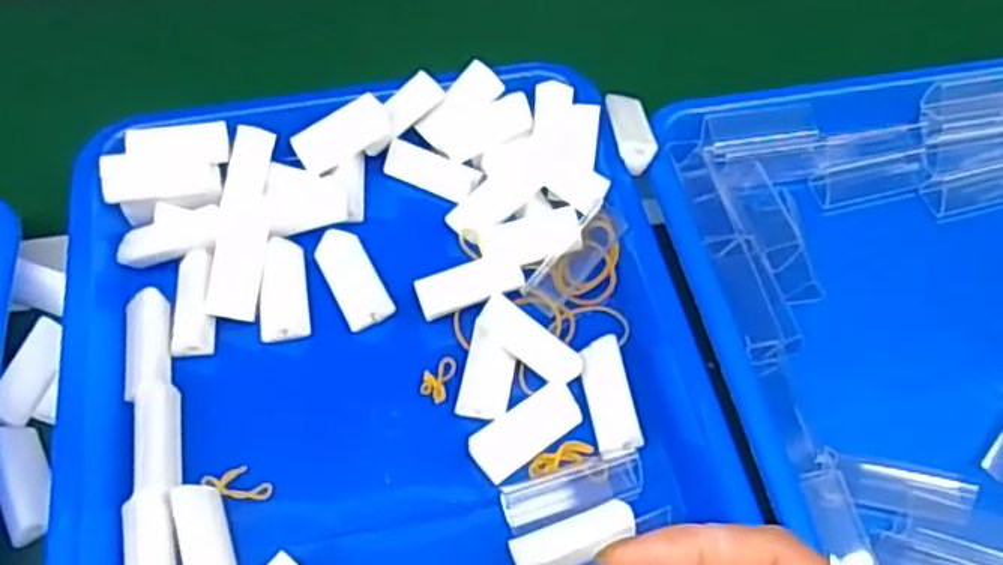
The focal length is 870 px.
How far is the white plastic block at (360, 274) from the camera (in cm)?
38.5
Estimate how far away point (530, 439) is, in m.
0.35
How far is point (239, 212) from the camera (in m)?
0.39
